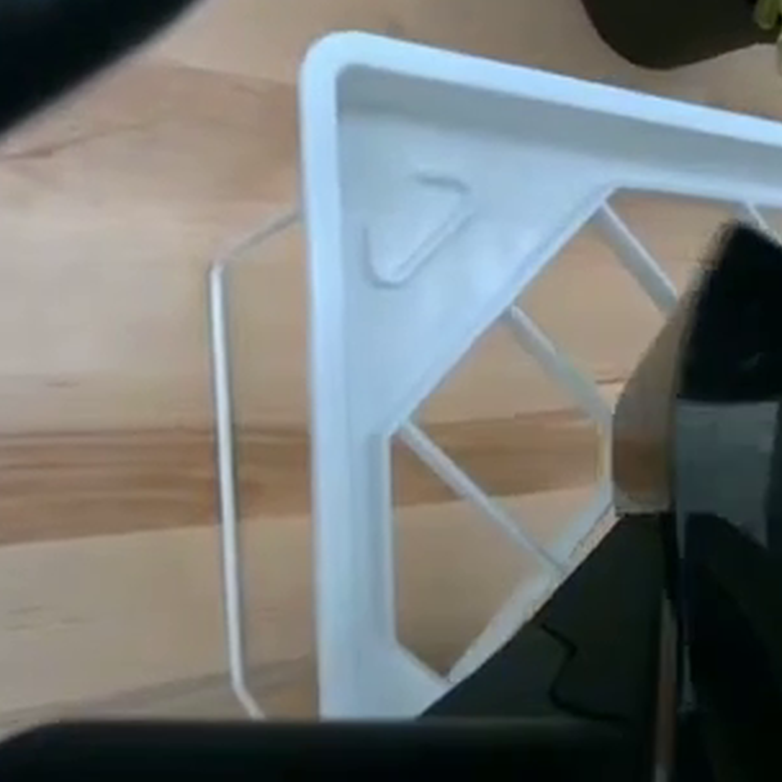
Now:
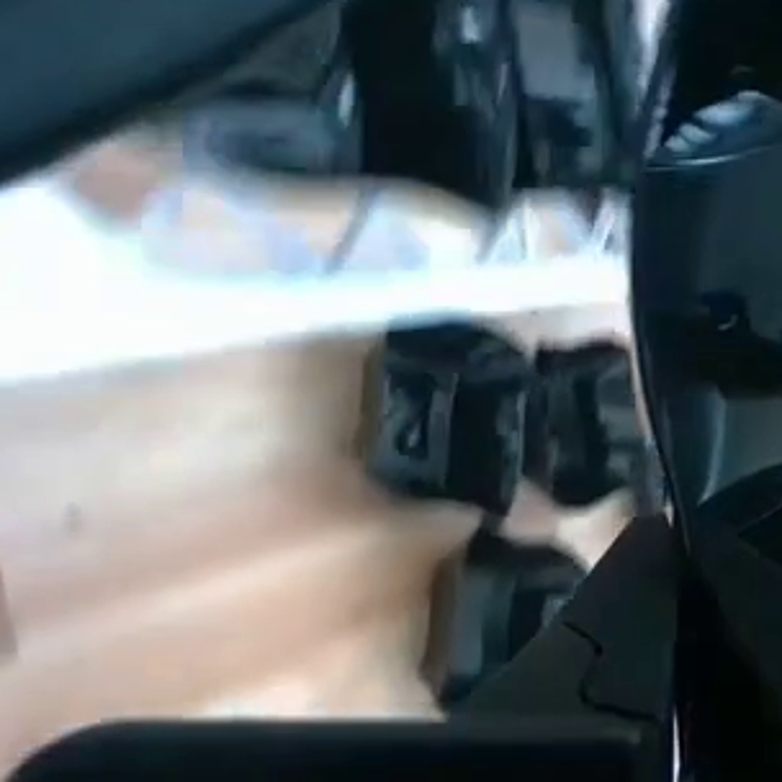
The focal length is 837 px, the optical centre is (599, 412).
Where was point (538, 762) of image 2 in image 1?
on the gripper
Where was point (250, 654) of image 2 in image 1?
out of view
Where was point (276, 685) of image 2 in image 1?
out of view
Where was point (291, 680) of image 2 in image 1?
out of view
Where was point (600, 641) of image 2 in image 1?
on the gripper
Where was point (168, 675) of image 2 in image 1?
out of view
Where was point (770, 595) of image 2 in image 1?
on the gripper
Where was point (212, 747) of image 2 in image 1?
on the gripper
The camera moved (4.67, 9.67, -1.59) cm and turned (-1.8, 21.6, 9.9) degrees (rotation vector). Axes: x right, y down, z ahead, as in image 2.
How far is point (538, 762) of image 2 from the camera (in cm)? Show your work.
Match in image 1: it moves with the camera, so can't triangulate
Depth ≈ 3.5 cm
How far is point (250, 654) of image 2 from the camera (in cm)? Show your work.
Match in image 1: out of view, so can't triangulate
Depth ≈ 31.2 cm
